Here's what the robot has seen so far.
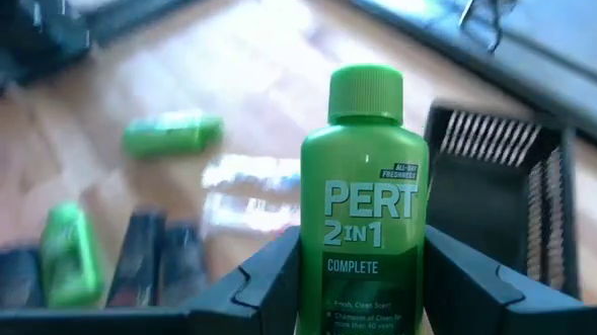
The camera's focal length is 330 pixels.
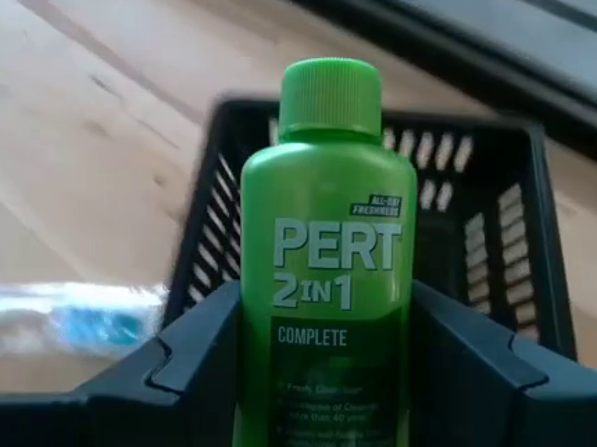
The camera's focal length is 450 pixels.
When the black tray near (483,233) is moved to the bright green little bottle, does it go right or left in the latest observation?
Left
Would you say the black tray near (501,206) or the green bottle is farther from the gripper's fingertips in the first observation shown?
The black tray
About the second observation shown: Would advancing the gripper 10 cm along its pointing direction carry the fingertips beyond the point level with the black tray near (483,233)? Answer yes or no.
Yes
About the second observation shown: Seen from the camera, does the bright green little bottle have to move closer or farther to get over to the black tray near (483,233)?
Farther
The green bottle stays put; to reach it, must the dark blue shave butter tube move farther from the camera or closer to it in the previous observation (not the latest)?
Closer
